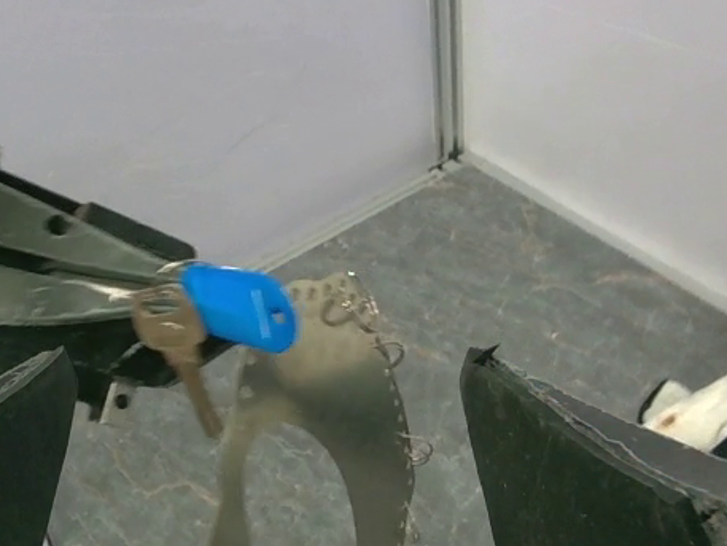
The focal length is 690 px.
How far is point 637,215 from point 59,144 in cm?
66.3

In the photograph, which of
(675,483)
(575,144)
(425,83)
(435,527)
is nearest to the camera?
(675,483)

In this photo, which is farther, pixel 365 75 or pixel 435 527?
pixel 365 75

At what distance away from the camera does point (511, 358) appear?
746 millimetres

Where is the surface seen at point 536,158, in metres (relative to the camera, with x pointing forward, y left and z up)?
(0.938, -0.222, 0.149)

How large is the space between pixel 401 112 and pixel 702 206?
0.405 metres

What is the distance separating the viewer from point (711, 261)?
79.1 cm

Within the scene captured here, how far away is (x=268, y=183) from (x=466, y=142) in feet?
1.029

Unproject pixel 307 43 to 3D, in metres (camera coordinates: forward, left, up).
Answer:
(0.842, 0.070, 0.279)

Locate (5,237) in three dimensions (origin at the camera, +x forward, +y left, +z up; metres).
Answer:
(0.208, 0.115, 0.011)

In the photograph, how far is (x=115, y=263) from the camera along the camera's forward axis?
209 mm

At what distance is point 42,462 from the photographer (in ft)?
0.395

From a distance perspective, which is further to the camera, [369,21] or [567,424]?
[369,21]

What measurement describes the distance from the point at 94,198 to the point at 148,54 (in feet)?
0.581

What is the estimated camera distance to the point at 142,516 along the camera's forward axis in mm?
643

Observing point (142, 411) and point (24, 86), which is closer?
point (24, 86)

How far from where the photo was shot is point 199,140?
0.821 m

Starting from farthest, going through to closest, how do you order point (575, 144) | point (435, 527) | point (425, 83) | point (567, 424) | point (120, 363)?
point (425, 83), point (575, 144), point (435, 527), point (120, 363), point (567, 424)

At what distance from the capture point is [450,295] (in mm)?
824

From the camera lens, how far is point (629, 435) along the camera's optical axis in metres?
0.100

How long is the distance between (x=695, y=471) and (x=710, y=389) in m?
0.600

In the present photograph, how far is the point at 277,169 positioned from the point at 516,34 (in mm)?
336

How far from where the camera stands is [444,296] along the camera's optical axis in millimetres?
824
